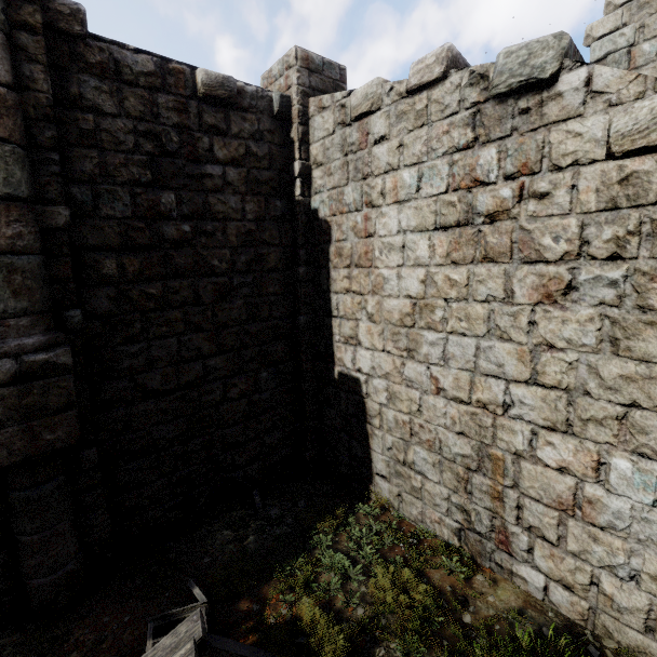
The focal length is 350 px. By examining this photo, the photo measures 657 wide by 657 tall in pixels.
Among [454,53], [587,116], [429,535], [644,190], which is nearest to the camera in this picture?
[644,190]

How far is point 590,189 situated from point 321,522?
5.91 meters

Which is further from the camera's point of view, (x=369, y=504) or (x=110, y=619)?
(x=369, y=504)

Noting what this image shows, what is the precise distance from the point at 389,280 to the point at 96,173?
4.55 meters

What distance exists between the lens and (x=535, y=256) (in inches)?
151

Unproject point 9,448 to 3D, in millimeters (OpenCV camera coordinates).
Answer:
(-3665, 1379, 4053)

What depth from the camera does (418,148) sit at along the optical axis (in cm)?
481

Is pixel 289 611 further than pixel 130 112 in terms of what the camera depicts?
No

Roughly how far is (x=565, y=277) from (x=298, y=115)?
215 inches

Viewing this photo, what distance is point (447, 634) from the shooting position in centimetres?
402

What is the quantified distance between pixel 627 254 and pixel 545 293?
2.56 feet

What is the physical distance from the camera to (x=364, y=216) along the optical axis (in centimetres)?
577

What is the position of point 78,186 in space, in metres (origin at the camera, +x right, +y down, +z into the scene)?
(-3.46, -1.98, 4.81)

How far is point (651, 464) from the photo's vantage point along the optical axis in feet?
10.9

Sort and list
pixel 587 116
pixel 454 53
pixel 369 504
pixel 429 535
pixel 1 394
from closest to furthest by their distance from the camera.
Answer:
pixel 587 116, pixel 1 394, pixel 454 53, pixel 429 535, pixel 369 504

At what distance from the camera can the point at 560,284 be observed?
3.70 m

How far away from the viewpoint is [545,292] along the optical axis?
3.82 meters

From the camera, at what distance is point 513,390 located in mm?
4216

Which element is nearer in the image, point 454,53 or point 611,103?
point 611,103

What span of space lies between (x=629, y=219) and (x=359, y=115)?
4111 millimetres

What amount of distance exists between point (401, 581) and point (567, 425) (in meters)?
3.00

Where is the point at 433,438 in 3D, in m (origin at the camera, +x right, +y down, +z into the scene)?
(1.61, 1.66, 5.26)

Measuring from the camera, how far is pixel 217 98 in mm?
5720
